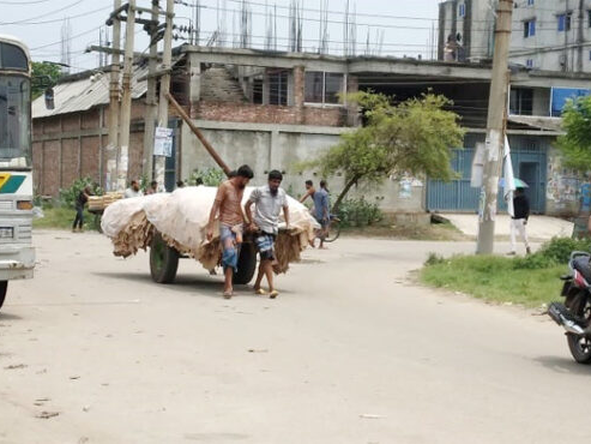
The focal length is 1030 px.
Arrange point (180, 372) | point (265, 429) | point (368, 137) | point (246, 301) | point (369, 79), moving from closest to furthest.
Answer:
point (265, 429), point (180, 372), point (246, 301), point (368, 137), point (369, 79)

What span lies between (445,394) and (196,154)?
110ft

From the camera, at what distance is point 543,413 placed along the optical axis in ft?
24.2

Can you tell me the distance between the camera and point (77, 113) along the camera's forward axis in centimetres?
5315

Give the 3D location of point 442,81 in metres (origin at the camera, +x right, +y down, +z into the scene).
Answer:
(6.63, -6.34, 46.63)

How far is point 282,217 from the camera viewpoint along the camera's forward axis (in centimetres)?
1576

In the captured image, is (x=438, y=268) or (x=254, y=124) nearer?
(x=438, y=268)

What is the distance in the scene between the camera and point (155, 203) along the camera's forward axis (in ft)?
55.7

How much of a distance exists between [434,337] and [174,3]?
2565cm

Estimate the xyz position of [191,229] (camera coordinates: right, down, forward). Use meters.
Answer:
(-1.59, 0.12, 15.71)

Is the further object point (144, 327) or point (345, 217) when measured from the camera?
point (345, 217)

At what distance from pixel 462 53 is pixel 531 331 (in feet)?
170

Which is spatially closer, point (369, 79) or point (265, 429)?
point (265, 429)

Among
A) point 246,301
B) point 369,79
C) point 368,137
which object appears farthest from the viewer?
point 369,79

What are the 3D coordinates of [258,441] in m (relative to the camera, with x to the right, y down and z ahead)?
(-0.23, 1.34, 6.35)

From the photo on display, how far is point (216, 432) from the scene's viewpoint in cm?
657

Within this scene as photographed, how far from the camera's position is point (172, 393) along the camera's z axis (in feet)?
25.8

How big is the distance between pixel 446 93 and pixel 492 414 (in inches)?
1692

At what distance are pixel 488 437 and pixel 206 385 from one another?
2.51 m

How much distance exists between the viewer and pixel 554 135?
46266 mm

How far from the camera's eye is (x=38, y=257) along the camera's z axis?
2230 cm

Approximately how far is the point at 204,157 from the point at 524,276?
978 inches

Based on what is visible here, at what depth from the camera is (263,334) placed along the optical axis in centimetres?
1128
